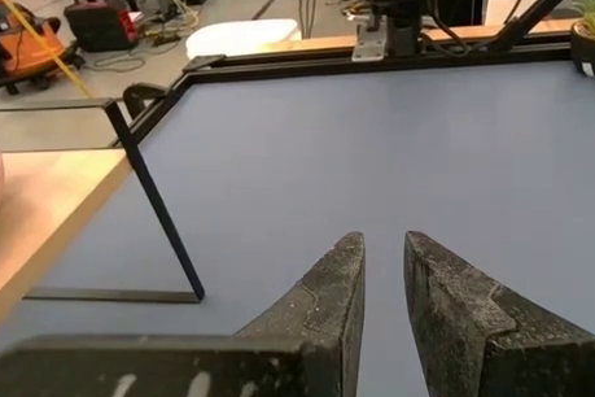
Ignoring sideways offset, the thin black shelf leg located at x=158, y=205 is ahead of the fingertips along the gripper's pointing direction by 17cm.
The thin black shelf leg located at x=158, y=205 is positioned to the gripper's left.
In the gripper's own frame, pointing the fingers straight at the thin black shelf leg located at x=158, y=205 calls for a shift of 14cm left and 6cm down.
